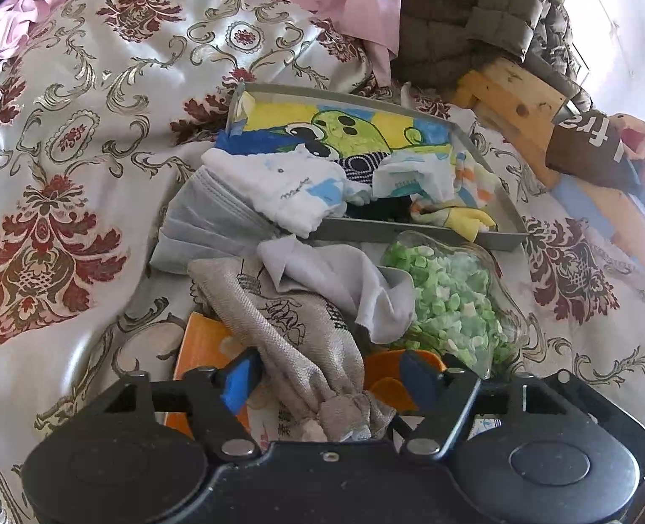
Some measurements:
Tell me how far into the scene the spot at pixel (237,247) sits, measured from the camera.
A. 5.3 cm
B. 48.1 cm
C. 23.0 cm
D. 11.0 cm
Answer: C. 23.0 cm
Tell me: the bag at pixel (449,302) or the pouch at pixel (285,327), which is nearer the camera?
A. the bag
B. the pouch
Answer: B. the pouch
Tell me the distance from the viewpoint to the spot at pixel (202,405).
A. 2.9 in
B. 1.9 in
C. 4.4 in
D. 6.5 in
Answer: A. 2.9 in
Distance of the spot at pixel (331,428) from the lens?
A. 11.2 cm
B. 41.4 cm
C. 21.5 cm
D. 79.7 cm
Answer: A. 11.2 cm
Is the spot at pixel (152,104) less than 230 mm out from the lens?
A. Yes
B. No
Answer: B. No
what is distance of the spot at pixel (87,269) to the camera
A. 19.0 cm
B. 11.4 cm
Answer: A. 19.0 cm
